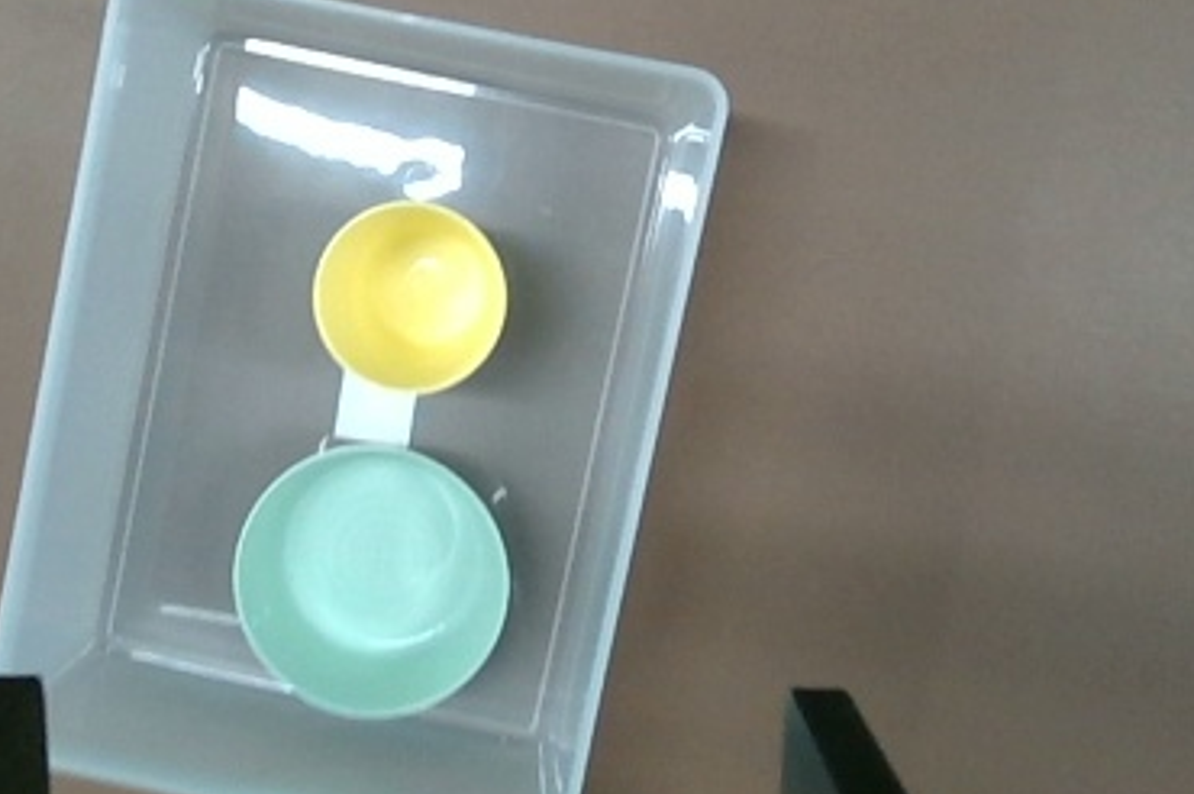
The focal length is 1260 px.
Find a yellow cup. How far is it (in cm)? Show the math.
Pixel: (408, 295)
Endpoints: (411, 201), (411, 392)
Size in the image = 392 - 201 = 191 px
True size ~ 7.9 cm
Depth = focal length * true size / size in the image = 1260 * 7.9 / 191 = 52.1 cm
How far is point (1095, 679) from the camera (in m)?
0.578
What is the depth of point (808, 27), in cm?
57.2
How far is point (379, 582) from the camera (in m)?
0.589
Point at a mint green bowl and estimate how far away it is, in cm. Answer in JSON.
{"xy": [375, 585], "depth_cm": 58.9}
